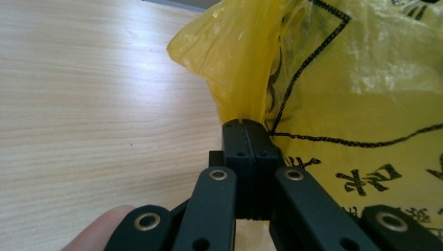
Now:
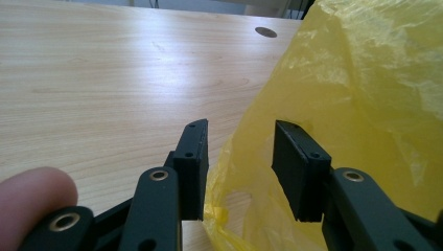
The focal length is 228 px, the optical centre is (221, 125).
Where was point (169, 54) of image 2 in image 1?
[141, 41]
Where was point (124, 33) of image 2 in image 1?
[96, 16]
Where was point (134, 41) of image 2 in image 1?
[105, 24]
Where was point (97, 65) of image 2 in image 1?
[61, 41]
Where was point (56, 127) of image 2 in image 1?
[2, 93]
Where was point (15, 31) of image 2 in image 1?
out of view
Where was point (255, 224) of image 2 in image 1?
hidden
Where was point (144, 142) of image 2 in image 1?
[100, 118]
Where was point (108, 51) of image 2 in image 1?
[75, 30]
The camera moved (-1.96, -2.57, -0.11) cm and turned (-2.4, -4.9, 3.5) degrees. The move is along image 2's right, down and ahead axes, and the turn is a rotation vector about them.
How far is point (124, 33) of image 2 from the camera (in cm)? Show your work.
Same point in image 1: (96, 16)
Lens distortion: small
With the camera's turn undone = (96, 16) rotated by (2.4, 4.9, -3.5) degrees = (112, 16)
Parallax in y = 16 - 33 = -17 px
Pixels from centre = 16 - 125 = -109 px
Depth = (focal length * move down - pixels from centre * move ahead) / parallax = (228 * (-2.57) - (-109) * (-0.11)) / (-17) = (-585.96 - 11.99) / (-17) = -597.95 / (-17) = 35.2 cm
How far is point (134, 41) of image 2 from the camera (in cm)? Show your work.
Same point in image 1: (105, 24)
Lens distortion: small
With the camera's turn undone = (105, 24) rotated by (2.4, 4.9, -3.5) degrees = (121, 23)
Parallax in y = 23 - 41 = -18 px
Pixels from centre = 23 - 125 = -102 px
Depth = (focal length * move down - pixels from centre * move ahead) / parallax = (228 * (-2.57) - (-102) * (-0.11)) / (-18) = (-585.96 - 11.22) / (-18) = -597.18 / (-18) = 33.2 cm
